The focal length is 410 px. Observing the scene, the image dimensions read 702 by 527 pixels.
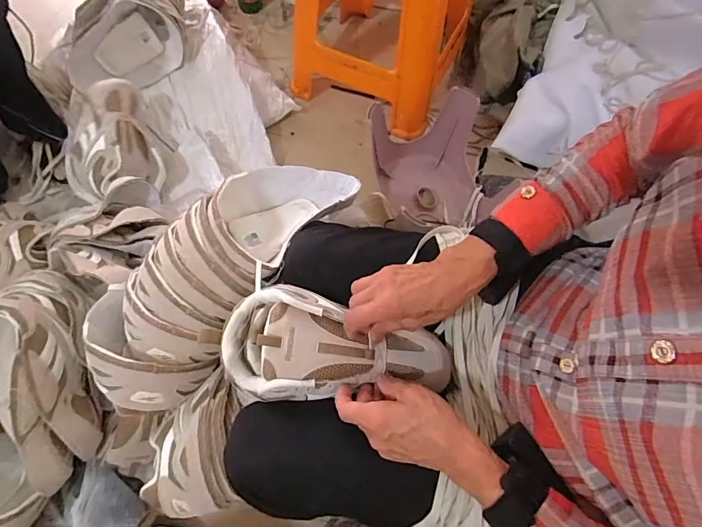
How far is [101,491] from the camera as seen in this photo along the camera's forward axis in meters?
0.645

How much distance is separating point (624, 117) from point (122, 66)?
1.046 metres

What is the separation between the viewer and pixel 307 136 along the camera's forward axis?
3.549 ft

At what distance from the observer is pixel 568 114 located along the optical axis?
0.973 m

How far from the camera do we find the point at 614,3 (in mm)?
1012

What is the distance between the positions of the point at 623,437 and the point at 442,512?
21.7 centimetres

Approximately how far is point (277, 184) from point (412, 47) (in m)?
0.502

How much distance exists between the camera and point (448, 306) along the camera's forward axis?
1.276 feet

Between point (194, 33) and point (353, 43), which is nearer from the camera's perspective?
point (194, 33)

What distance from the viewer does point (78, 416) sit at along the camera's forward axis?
59.9 centimetres

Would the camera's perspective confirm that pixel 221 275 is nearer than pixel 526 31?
Yes

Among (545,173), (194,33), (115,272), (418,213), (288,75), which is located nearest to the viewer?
(545,173)

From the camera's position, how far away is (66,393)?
59.2 cm

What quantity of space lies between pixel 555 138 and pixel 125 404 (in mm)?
1028

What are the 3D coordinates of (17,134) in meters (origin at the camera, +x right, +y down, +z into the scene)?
(-0.748, -0.289, 0.925)

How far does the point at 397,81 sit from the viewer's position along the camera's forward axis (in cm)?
98.0

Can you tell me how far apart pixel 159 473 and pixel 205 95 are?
816mm

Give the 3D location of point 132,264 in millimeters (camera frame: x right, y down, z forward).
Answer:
(-385, 1, 727)

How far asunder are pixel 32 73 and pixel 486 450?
1.211 metres

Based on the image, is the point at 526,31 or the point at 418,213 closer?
the point at 418,213

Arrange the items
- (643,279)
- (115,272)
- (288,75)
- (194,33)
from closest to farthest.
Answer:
(643,279)
(115,272)
(194,33)
(288,75)

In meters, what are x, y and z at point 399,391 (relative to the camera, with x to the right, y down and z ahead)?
(0.046, 0.121, 0.392)

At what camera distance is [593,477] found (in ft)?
1.115
